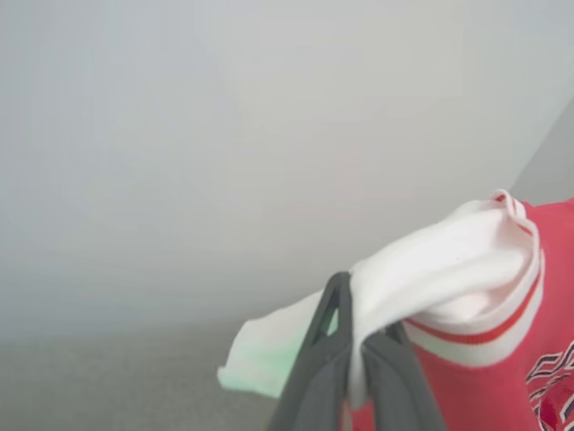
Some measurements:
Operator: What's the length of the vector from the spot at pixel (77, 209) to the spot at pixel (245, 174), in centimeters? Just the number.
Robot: 14.3
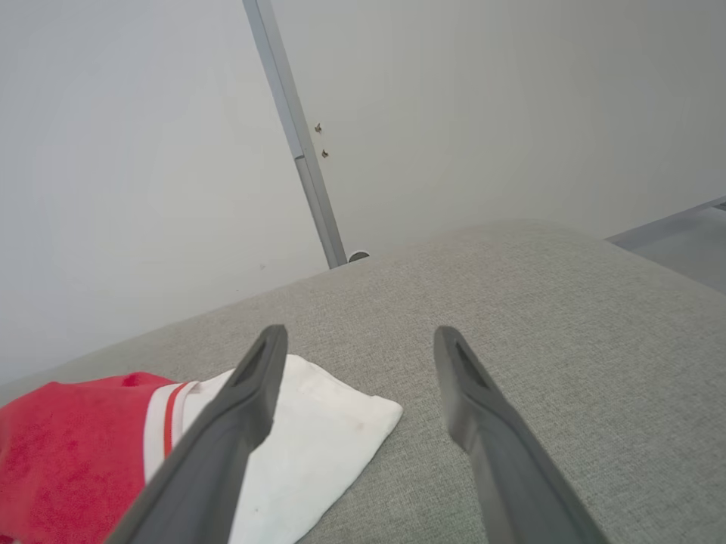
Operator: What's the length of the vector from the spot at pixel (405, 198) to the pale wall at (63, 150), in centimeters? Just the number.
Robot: 48.6
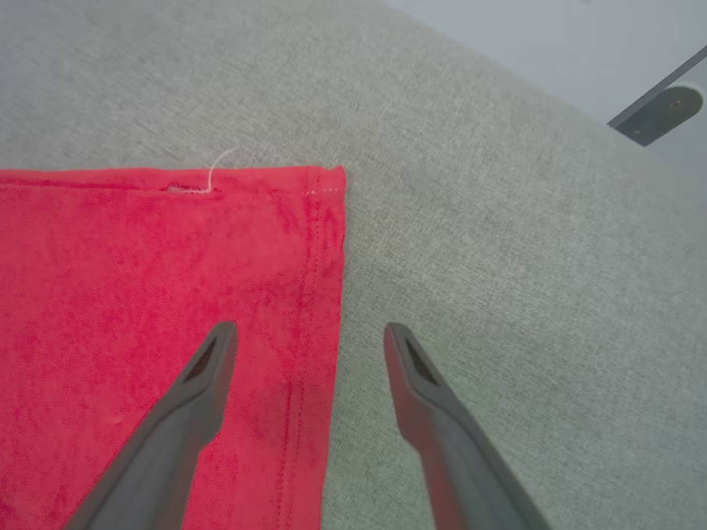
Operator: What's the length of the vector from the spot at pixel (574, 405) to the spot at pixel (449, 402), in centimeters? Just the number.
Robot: 13.5
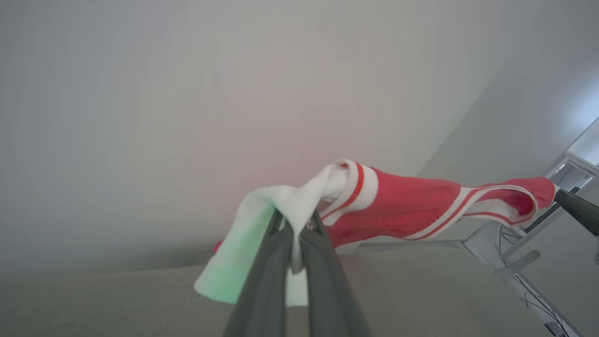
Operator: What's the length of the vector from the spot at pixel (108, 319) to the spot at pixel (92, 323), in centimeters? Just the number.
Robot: 1.3
